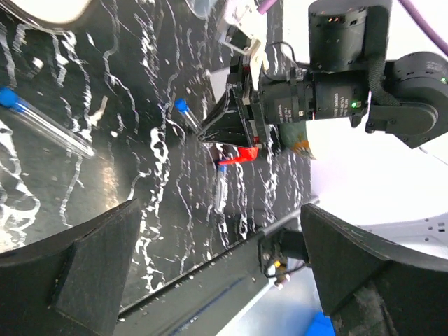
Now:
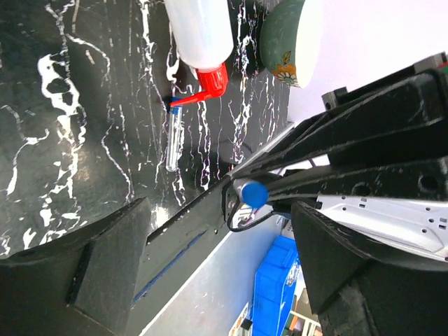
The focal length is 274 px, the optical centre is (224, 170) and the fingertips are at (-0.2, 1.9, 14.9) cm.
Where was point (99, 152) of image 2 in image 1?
[174, 190]
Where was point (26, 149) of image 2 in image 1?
[139, 178]
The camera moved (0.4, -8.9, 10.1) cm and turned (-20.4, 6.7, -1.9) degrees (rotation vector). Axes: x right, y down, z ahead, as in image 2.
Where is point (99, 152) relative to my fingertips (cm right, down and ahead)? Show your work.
Match in image 1: (174, 190)
Lens distortion: small
Without the rotation = (174, 190) rotated by (20.4, -6.7, 1.9) degrees = (138, 87)
Shift in y = 87 - 152 = -65 px
Pixels from centre = 87 - 170 = -83 px
Depth = (focal length × move down - pixels from centre × move ahead) / shift = (274 × (-8.9) - (-83) × 10.1) / (-65) = (-2438.6 - (-838.3)) / (-65) = -1600.3 / (-65) = 24.6 cm
Right of the camera = (x - centre x) × depth / focal length = (99 - 224) × 24.6 / 274 = -11.2 cm
Down from the camera = (y - centre y) × depth / focal length = (152 - 170) × 24.6 / 274 = -1.6 cm
From the fingertips = (right, down, depth) - fingertips = (-11.2, -1.6, 24.6) - (-0.2, 1.9, 14.9) = (-11.0, -3.5, 9.7) cm
Is that point where the fingertips would close? no
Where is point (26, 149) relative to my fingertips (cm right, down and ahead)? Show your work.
Match in image 1: (139, 178)
Lens distortion: small
Without the rotation = (139, 178) rotated by (20.4, -6.7, 1.9) degrees = (97, 71)
Shift in y = 71 - 149 = -78 px
Pixels from centre = 71 - 170 = -99 px
Depth = (focal length × move down - pixels from centre × move ahead) / shift = (274 × (-8.9) - (-99) × 10.1) / (-78) = (-2438.6 - (-999.9)) / (-78) = -1438.7 / (-78) = 18.4 cm
Right of the camera ≈ -13.5 cm
Down from the camera ≈ -1.5 cm
From the fingertips = (right, down, depth) - fingertips = (-13.5, -1.5, 18.4) - (-0.2, 1.9, 14.9) = (-13.3, -3.4, 3.5) cm
Is that point where the fingertips would close? no
